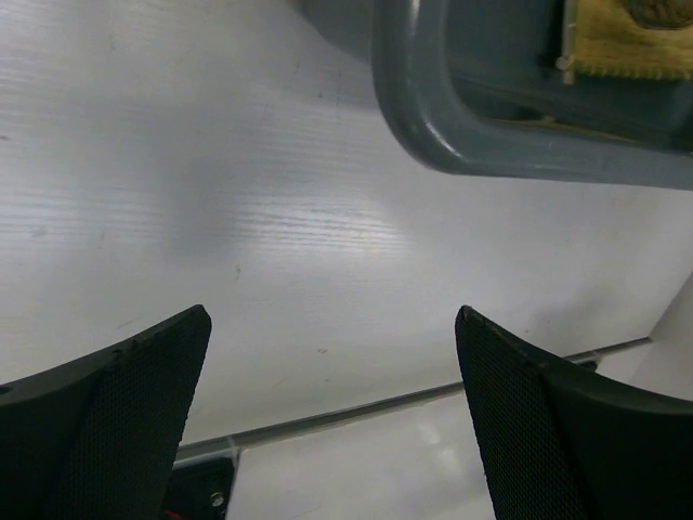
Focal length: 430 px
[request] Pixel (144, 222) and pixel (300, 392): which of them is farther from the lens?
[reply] pixel (300, 392)
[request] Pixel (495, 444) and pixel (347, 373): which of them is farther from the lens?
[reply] pixel (347, 373)
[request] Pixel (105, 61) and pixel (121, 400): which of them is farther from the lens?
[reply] pixel (105, 61)
